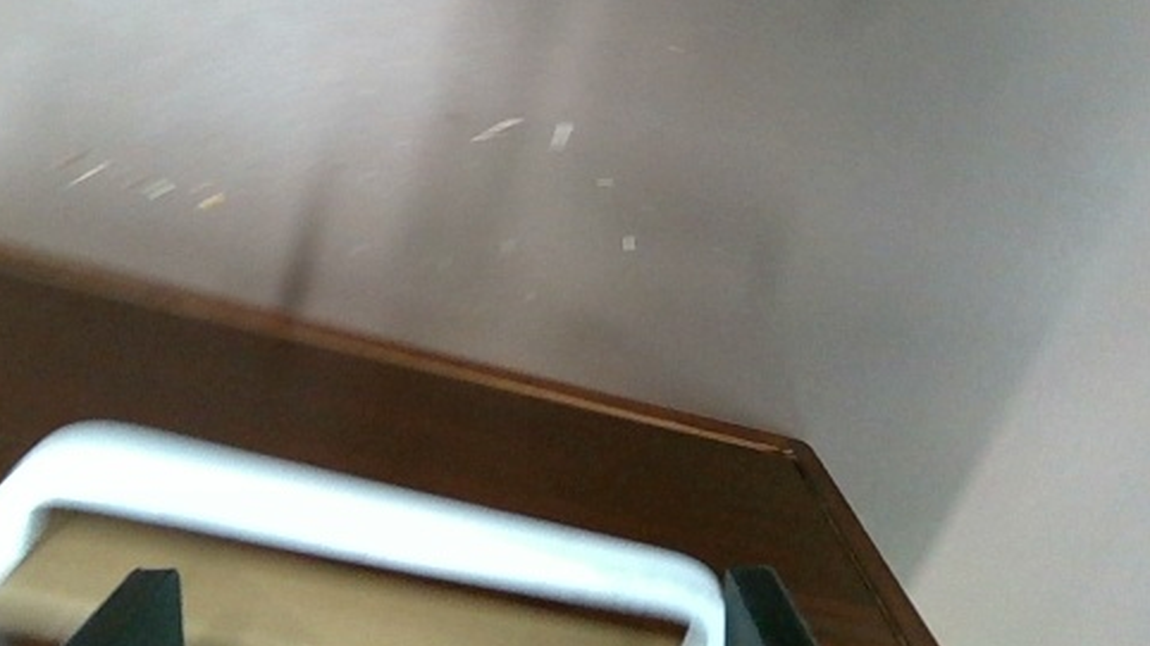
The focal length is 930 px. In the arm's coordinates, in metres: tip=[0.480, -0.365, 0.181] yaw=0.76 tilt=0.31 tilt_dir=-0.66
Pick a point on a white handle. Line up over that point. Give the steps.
White handle: at (103, 466)
Where the gripper would land: (460, 233)
Gap right in the image ≈ -0.072 m
Gap up in the image ≈ 0.009 m (measured in the arm's xy plane; from this camera angle, the point appears below the landing spot)
Image right, in the arm's axes = (cos(yaw), sin(yaw)) = (cos(0.76), sin(0.76)) = (0.725, 0.689)
Image up, in the arm's axes = (-sin(yaw), cos(yaw)) = (-0.689, 0.725)
Move = gap right * image right + gap up * image up = -0.072 * (0.725, 0.689) + 0.009 * (-0.689, 0.725) = (-0.058, -0.043) m
New position = tip + move = (0.480, -0.365) + (-0.058, -0.043) = (0.422, -0.408) m
Distance to move = sqrt((-0.058)^2 + (-0.043)^2) = 0.072 m
Lined up already (within 0.02 m)? 0.072 >= 0.02, so no
